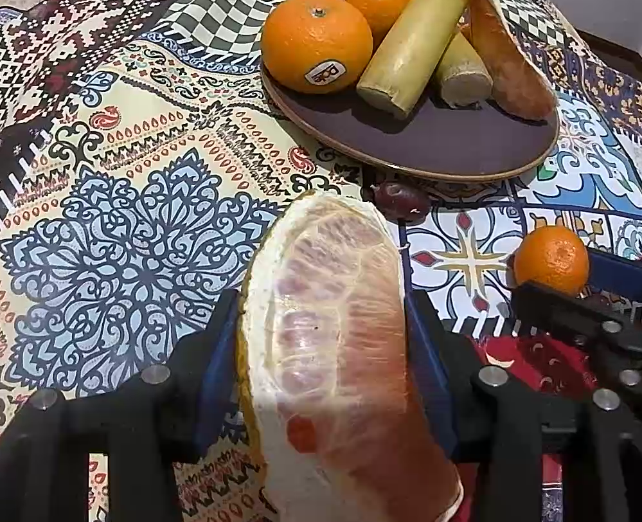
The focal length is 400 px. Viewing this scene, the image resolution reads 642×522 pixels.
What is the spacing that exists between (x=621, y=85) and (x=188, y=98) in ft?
1.336

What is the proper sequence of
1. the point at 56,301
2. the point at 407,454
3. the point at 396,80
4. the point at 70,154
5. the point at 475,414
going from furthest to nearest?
the point at 396,80, the point at 70,154, the point at 56,301, the point at 407,454, the point at 475,414

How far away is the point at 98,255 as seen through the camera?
14.4cm

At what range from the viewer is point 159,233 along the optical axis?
0.523 ft

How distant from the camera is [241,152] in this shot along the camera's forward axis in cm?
18.2

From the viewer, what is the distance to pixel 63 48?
0.647 ft

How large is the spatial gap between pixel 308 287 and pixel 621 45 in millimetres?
2400

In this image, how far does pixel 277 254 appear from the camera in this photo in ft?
0.368

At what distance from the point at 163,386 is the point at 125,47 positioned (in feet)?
0.671

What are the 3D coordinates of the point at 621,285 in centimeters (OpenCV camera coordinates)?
(14.5, 1.8, 15.1)

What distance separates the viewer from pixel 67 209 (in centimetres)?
14.8

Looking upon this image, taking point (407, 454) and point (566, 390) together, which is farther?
point (566, 390)

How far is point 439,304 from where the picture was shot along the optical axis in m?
0.163

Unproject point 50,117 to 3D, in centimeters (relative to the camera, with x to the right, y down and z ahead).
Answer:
(-14.4, -6.9, 16.2)

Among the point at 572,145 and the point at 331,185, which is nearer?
the point at 331,185

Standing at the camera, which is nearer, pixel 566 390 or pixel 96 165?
pixel 566 390

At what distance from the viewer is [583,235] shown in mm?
187

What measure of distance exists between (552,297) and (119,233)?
17.8 centimetres

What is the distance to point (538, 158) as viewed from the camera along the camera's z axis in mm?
183

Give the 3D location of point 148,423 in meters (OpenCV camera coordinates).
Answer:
(-0.032, 0.032, 0.066)

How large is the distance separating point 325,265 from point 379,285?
0.69 inches

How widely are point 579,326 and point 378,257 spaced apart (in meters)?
0.083

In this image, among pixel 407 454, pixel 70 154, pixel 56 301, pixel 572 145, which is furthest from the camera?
pixel 572 145
